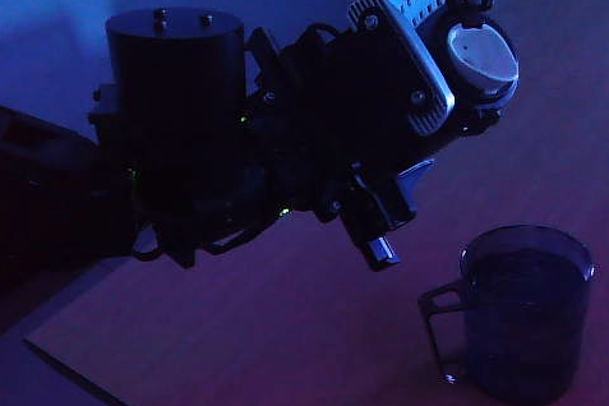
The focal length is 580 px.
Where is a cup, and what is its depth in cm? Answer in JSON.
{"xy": [526, 313], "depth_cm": 33.9}
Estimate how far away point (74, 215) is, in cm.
27.5
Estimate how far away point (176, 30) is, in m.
0.26
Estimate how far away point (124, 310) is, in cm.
55.0
